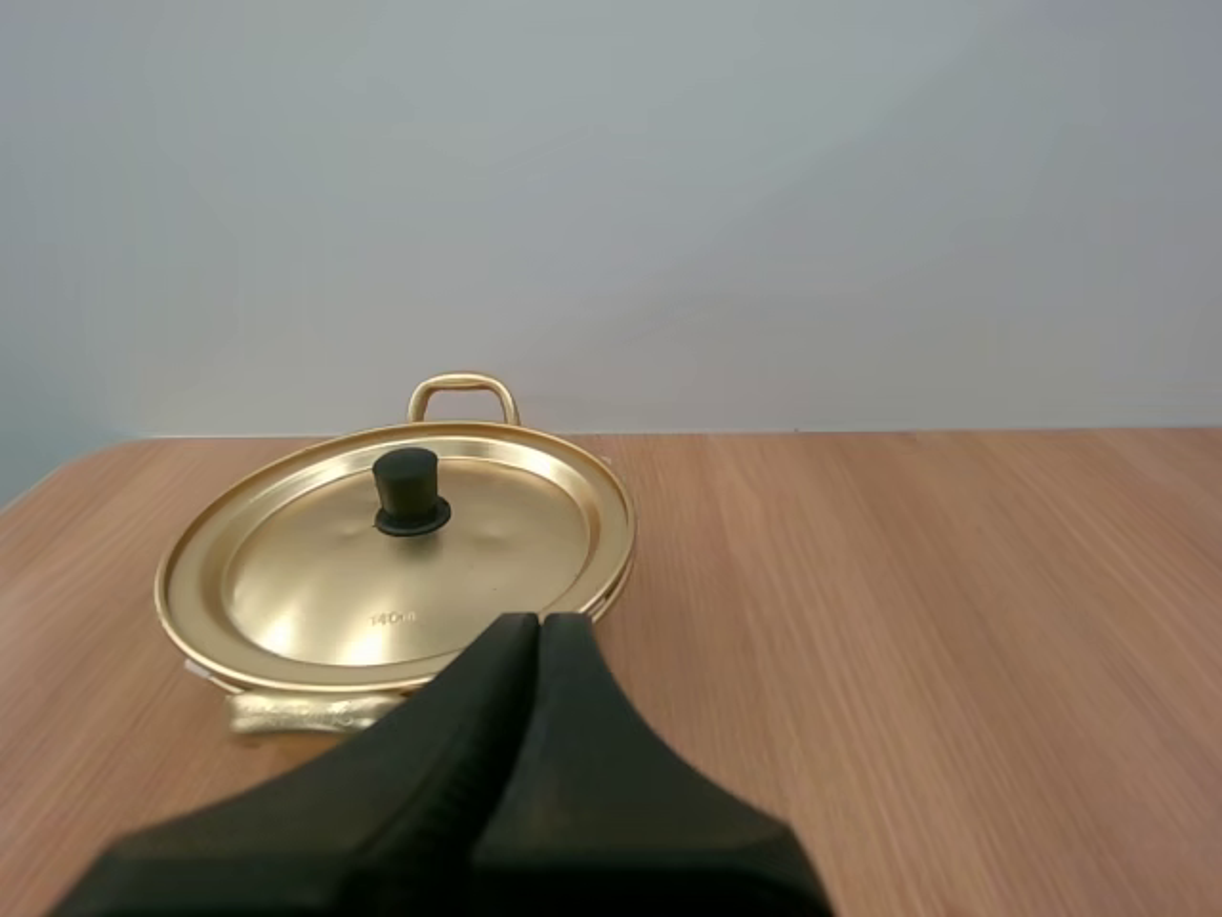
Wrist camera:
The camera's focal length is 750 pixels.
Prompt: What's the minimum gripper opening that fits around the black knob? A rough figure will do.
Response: 2 cm

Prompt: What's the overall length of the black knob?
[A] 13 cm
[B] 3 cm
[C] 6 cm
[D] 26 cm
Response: B

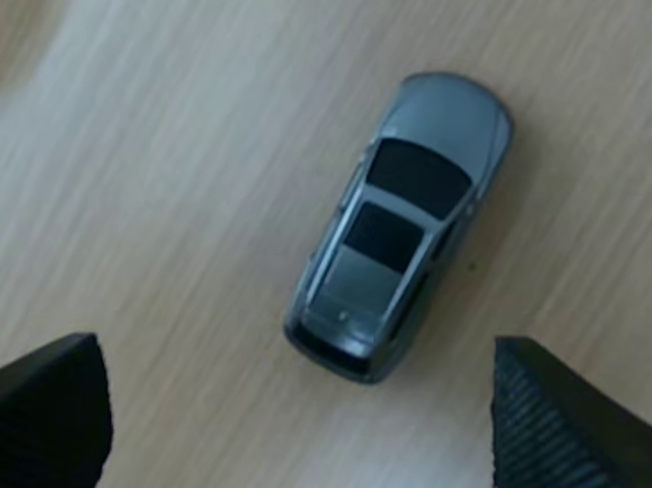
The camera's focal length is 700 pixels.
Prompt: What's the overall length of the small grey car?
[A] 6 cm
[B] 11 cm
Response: A

